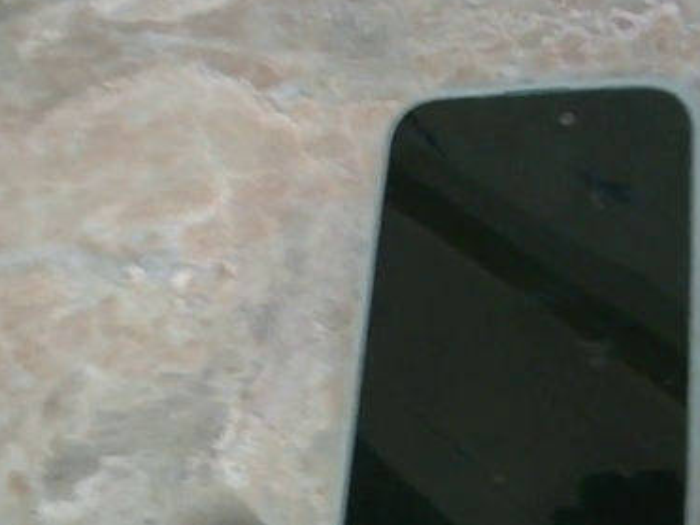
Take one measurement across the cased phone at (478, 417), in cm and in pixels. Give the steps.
Real span ~ 7.0 cm
Endpoints: (356, 400), (692, 448)
Span in pixels = sqrt((692 - 356)**2 + (448 - 400)**2) = 339 px
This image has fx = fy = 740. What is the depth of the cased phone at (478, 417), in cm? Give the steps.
Depth = focal length * real span / span in pixels = 740 * 7.0 / 339 = 15.3 cm
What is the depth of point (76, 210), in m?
0.223
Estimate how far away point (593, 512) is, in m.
0.147
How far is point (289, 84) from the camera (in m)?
0.212
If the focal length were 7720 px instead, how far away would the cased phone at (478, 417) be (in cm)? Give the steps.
Depth = focal length * real span / span in pixels = 7720 * 7.0 / 339 = 159.4 cm
